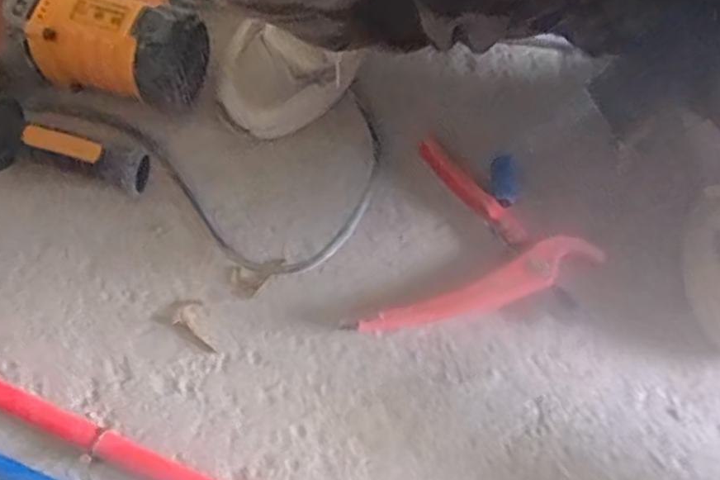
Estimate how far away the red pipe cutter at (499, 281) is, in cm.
52.3
